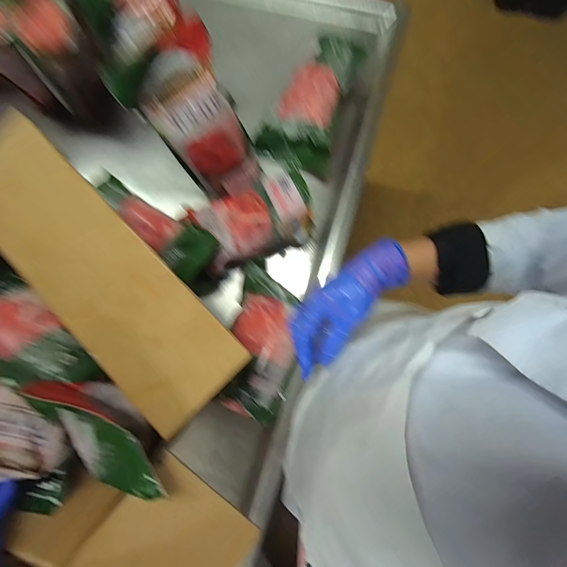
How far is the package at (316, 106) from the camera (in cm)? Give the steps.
Opposite edges: (341, 36), (287, 163)
True span ≈ 25.6 cm
Span in pixels = √((341 − 287)² + (163 − 36)²) = 138 px
Focal length ≈ 300 px
Depth = focal length × true span / span in pixels = 300 × 25.6 / 138 = 55.7 cm
